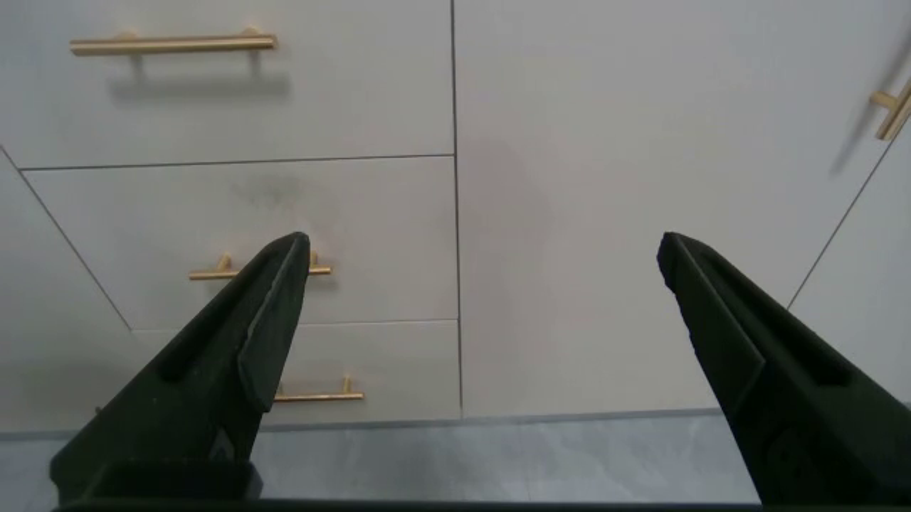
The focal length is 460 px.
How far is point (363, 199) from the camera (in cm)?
40.7
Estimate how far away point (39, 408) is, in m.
0.676
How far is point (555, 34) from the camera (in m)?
0.311
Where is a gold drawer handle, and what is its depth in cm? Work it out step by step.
Position in the image: (251, 41)
Opposite edges: (70, 46), (276, 39)
Span in pixels = √((276 - 70)² + (46 - 39)²) = 206 px
Physical span ≈ 13.1 cm
Distance = focal length · physical span / span in pixels = 460 · 13.1 / 206 = 29.3 cm
